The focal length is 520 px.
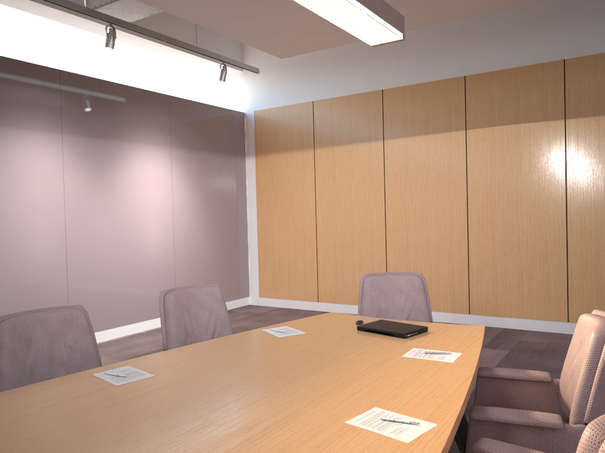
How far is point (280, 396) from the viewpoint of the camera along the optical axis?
6.22 ft

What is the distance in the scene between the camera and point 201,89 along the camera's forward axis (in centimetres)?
791

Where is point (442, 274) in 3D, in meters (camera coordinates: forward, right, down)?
(6.59, 1.76, 0.61)

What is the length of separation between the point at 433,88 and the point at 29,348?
5.51 metres

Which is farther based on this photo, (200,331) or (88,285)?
(88,285)

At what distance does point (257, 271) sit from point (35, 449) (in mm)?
6693

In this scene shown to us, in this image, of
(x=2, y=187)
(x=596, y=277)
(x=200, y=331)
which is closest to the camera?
(x=200, y=331)

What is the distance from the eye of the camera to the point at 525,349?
5238 millimetres

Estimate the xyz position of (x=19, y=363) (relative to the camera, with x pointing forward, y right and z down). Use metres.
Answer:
(2.50, -1.35, 0.66)

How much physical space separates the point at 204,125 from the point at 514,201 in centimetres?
427

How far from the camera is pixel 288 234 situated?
25.7 ft

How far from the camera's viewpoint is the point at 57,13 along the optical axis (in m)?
5.75

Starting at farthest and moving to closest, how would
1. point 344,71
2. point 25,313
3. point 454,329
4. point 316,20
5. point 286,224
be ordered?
1. point 286,224
2. point 344,71
3. point 316,20
4. point 454,329
5. point 25,313

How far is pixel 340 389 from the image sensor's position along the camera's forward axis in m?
1.95

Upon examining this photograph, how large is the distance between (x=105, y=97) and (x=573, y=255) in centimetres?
560

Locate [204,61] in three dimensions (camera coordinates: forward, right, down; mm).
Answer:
(7618, -1430, -2410)

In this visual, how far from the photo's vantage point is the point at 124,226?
6321mm

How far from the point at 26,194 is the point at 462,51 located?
5.18 metres

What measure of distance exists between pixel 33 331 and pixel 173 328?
828 millimetres

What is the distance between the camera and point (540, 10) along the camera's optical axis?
19.3 feet

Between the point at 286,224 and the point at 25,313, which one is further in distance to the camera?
the point at 286,224

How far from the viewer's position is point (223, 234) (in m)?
7.81

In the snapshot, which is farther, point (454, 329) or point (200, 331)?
point (200, 331)
